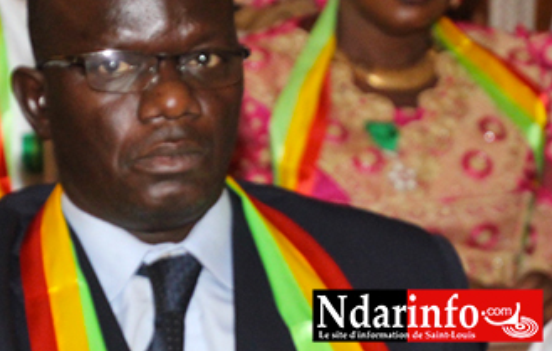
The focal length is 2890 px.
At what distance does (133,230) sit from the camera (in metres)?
4.54

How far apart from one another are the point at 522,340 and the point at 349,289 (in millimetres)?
281

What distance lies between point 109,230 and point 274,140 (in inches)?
89.8

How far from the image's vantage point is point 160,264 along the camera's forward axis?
4456 mm

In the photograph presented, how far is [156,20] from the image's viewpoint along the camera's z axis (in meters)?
4.32

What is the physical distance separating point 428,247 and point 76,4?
2.34ft

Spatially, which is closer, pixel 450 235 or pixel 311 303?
pixel 311 303

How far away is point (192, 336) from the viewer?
4.42 m

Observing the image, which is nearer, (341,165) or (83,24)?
(83,24)

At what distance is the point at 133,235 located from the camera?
4.54 meters

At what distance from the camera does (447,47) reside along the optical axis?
7.27 m

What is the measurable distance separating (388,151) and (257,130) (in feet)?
1.06

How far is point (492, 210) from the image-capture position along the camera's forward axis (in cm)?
685

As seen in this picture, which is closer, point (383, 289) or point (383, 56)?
point (383, 289)

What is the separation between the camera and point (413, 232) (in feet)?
15.5

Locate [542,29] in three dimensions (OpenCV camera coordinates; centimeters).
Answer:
(80, -44, 871)

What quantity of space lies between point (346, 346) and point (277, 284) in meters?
0.16

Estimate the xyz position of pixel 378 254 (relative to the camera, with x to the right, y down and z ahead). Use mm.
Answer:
(164, 127, 4657)

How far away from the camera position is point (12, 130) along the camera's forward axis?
21.2 feet

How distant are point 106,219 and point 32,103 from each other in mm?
333

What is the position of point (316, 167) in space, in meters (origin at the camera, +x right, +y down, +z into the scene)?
(0.09, -0.02, 6.75)
